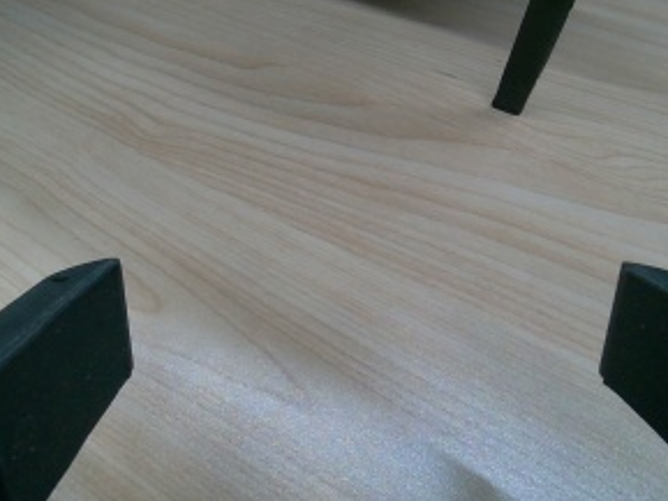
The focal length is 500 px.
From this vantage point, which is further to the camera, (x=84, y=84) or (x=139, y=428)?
(x=84, y=84)

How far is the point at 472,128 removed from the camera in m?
0.161

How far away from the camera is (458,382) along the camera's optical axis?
0.102 m

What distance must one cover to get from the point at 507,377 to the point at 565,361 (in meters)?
0.014

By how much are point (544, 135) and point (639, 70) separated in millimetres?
76

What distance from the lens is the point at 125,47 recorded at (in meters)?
0.173

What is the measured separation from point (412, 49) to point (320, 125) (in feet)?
0.212

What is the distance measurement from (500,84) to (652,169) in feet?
0.178

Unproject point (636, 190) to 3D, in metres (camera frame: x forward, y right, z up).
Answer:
(0.150, 0.089, 0.018)

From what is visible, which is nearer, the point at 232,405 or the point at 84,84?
the point at 232,405

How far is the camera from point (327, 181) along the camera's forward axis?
13.7cm

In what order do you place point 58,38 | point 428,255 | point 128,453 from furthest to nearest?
point 58,38 → point 428,255 → point 128,453

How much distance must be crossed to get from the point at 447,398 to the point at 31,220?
102 mm

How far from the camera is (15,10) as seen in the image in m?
0.182

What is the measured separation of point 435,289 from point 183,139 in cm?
8.2

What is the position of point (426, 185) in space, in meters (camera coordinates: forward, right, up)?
(0.140, 0.026, 0.018)

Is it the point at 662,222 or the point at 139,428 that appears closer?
the point at 139,428

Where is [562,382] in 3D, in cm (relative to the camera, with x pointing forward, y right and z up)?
(10.4, 4.7, -2.7)

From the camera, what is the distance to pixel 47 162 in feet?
0.428

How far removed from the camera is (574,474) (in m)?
0.092

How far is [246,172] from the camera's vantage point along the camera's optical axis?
13.6 cm

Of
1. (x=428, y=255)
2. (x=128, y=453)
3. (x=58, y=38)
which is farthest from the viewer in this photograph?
(x=58, y=38)

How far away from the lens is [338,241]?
0.123m
